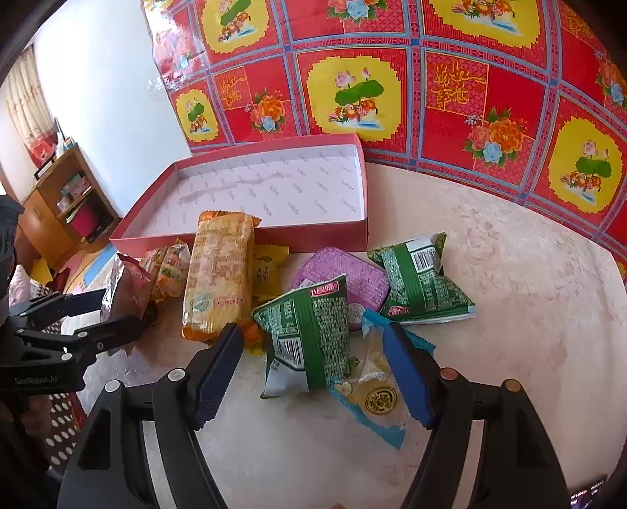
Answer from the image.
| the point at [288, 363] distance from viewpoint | 11 cm |
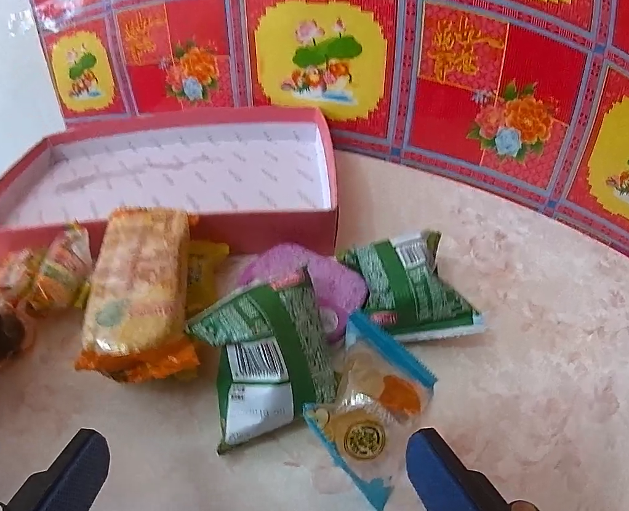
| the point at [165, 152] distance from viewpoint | 32 cm |
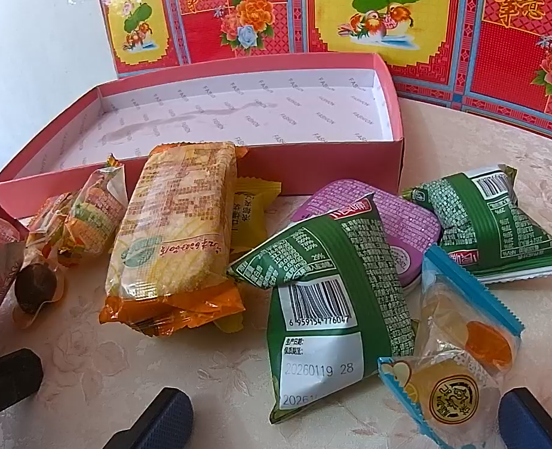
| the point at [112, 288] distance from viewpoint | 11 cm |
